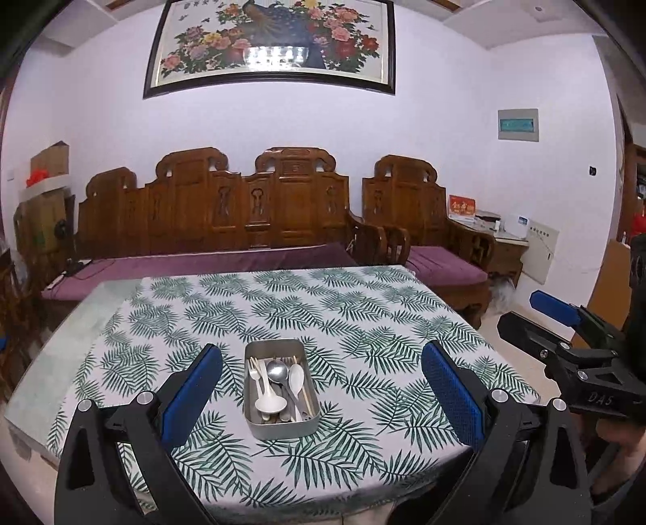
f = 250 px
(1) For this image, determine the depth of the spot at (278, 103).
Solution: 4.4 ft
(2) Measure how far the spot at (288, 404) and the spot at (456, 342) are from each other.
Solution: 1.5 ft
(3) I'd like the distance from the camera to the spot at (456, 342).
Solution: 1.9 ft
